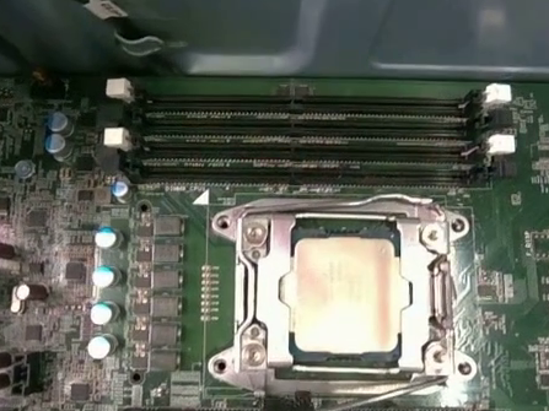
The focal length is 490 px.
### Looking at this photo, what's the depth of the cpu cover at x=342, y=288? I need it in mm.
183

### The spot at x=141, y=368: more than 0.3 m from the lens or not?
nope

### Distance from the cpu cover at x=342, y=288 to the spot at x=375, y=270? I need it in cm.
1.5

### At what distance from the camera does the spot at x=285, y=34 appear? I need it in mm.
186

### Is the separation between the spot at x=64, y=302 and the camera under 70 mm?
nope

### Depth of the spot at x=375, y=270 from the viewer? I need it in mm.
185

